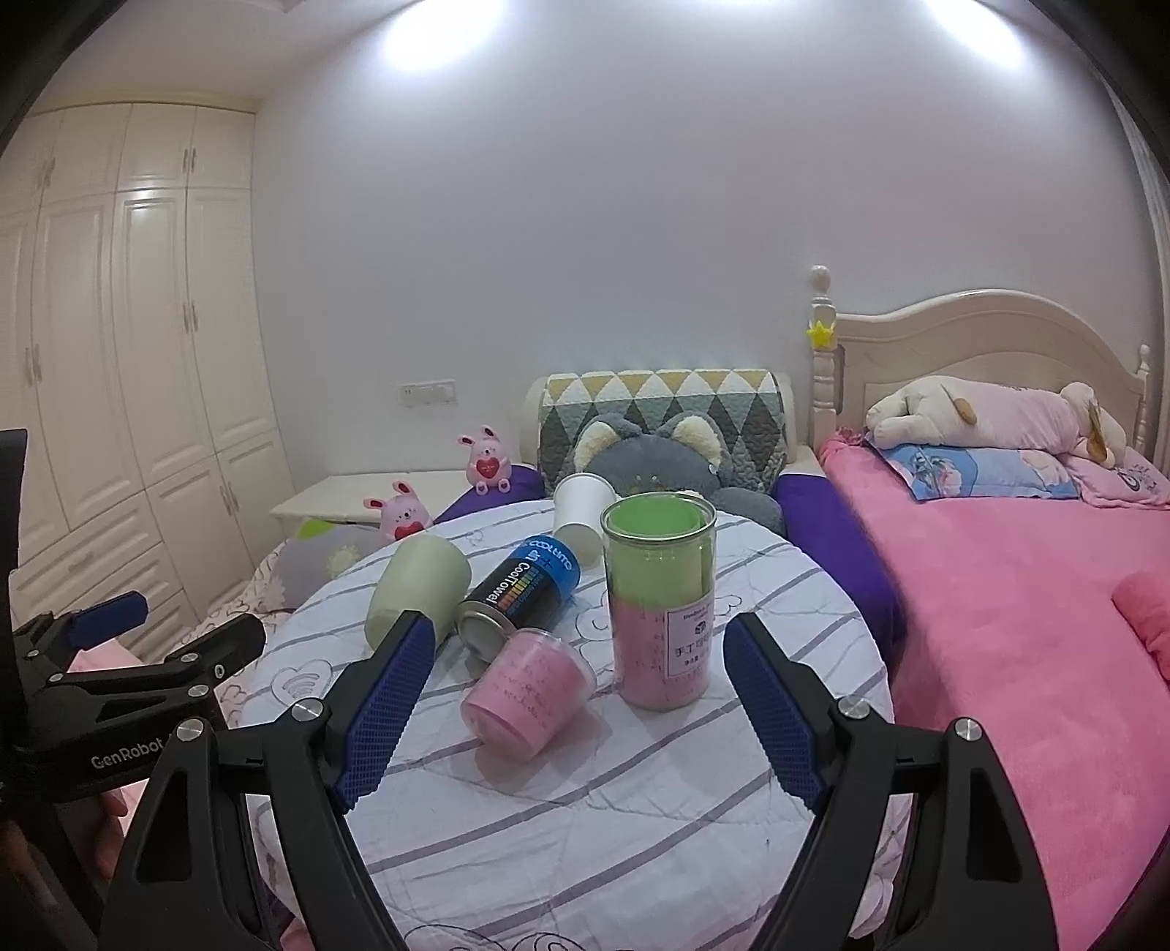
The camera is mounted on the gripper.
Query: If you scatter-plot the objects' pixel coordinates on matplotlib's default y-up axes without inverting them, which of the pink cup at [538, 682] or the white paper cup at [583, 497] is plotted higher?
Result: The pink cup
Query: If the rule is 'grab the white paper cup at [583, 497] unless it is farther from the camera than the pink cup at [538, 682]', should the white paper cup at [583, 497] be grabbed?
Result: No
